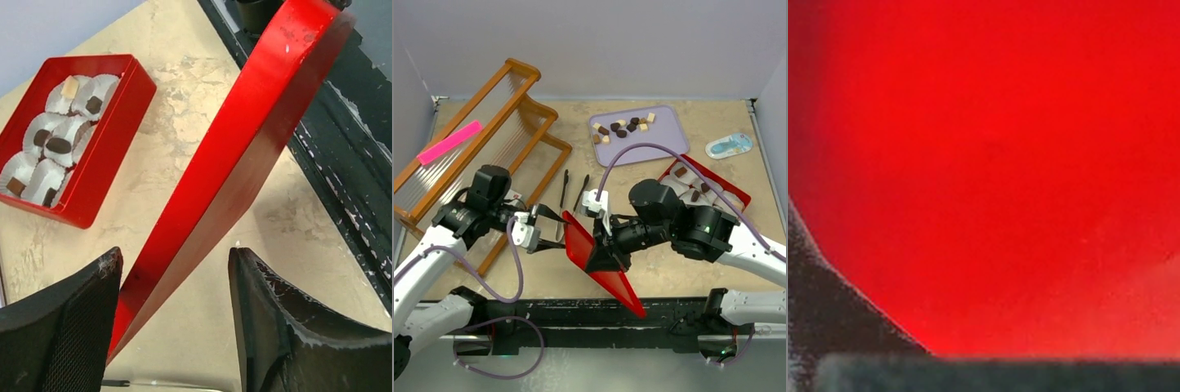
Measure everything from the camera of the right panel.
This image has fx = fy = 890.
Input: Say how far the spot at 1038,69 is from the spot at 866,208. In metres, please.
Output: Approximately 0.039 metres.
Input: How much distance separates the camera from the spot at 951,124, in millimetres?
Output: Approximately 157 millimetres.
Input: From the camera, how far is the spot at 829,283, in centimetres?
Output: Approximately 10.0 centimetres.
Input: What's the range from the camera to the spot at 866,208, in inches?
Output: Approximately 6.3 inches.
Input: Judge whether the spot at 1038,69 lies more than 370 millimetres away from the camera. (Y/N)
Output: N.
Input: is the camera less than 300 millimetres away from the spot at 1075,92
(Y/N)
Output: Y.
